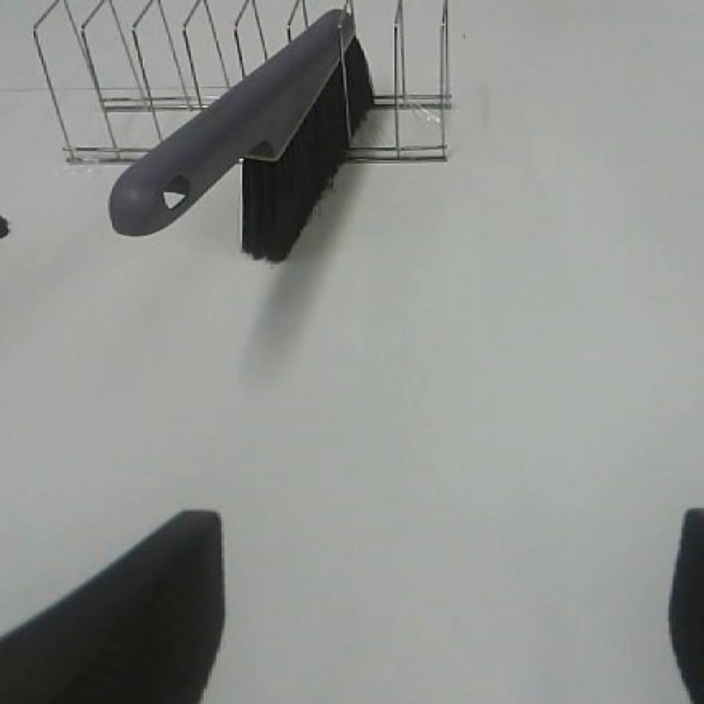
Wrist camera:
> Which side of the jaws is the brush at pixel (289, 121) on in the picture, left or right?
left
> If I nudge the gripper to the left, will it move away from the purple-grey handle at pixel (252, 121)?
no
